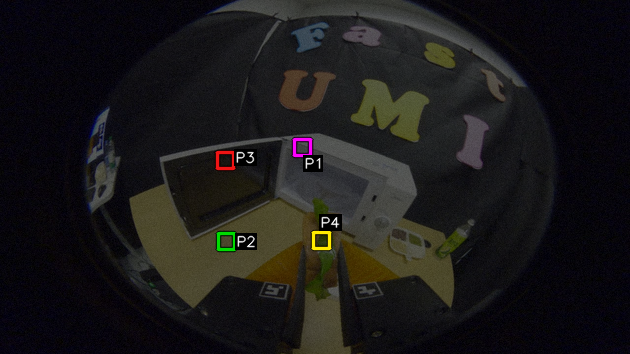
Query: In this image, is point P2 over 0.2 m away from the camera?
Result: yep
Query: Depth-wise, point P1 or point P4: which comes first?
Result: point P4
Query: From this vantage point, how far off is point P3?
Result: 0.342 m
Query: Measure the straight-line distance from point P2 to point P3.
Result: 0.247 m
